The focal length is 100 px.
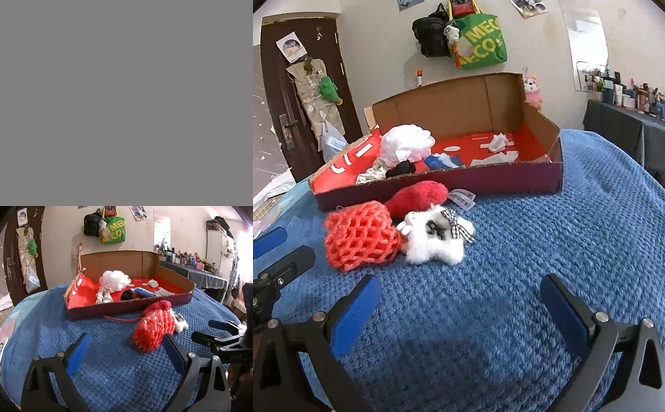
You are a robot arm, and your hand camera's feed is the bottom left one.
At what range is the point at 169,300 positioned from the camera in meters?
0.24

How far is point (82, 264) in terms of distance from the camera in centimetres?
36.3

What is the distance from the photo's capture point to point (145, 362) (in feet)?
0.43

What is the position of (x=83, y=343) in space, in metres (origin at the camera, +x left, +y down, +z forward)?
(0.045, 0.038, 0.092)

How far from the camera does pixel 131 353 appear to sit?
146 mm

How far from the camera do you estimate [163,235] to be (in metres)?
1.13

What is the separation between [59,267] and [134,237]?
1.17 meters

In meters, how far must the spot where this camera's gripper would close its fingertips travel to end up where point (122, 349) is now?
0.04

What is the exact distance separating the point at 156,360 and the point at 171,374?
0.115 ft

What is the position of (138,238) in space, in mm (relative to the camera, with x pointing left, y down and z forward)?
(-181, -976, 1125)

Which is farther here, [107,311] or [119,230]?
[119,230]

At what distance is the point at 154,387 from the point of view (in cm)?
9.4

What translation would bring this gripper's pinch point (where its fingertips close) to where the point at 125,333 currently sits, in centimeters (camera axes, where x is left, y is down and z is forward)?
(0.0, 1.7, 5.1)

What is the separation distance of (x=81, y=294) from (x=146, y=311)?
198mm

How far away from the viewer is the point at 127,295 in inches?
9.98

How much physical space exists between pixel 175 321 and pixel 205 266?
1.77m

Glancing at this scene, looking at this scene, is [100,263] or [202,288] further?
[202,288]

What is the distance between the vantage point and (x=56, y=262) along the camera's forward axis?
106.8 cm

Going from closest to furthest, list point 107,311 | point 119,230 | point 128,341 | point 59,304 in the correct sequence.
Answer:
point 128,341
point 107,311
point 59,304
point 119,230

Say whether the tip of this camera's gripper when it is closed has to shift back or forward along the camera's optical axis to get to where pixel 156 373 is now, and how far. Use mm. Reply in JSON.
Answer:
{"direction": "back", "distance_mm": 18}

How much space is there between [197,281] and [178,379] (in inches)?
44.56

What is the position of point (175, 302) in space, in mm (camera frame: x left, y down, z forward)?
(-142, -14, 252)

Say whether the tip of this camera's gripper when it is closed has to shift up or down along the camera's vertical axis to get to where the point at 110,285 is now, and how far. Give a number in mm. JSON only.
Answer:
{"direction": "up", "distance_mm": 99}

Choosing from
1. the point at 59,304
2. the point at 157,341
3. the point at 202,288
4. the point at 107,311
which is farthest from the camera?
the point at 202,288

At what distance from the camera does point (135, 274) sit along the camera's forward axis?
452 mm

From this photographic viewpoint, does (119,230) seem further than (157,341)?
Yes

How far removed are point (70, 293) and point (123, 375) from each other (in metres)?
0.20
